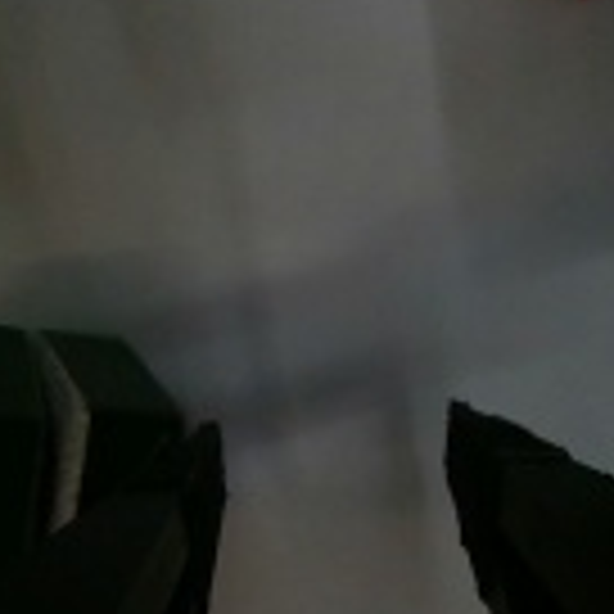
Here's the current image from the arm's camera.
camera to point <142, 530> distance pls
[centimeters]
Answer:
about 9.8cm
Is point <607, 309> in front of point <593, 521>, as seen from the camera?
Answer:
nope
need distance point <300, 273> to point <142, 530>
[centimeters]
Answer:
about 7.6cm
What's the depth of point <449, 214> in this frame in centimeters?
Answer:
about 16.4cm
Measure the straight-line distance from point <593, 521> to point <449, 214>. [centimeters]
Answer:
about 8.1cm
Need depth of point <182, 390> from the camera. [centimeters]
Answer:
about 16.8cm
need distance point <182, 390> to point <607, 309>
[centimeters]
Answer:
about 10.2cm
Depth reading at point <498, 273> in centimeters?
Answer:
about 16.6cm
